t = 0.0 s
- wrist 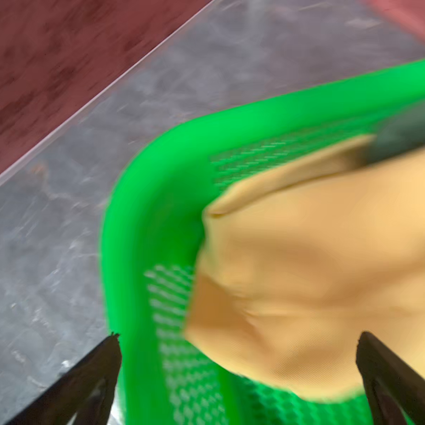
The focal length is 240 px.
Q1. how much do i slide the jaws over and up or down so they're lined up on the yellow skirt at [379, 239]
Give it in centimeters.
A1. 9.4 centimetres to the right; 0.0 centimetres up.

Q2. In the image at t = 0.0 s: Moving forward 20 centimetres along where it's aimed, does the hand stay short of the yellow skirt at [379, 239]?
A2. No.

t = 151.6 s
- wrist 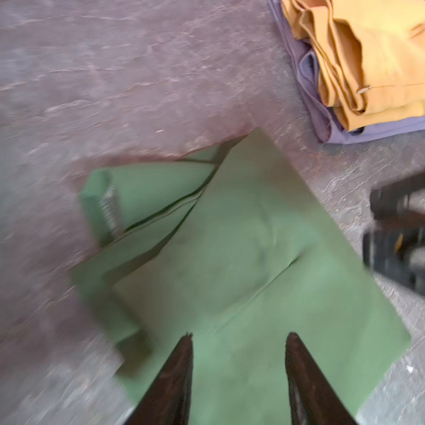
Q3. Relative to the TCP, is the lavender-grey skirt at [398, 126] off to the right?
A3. Yes.

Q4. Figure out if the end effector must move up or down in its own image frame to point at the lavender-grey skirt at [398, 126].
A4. Up.

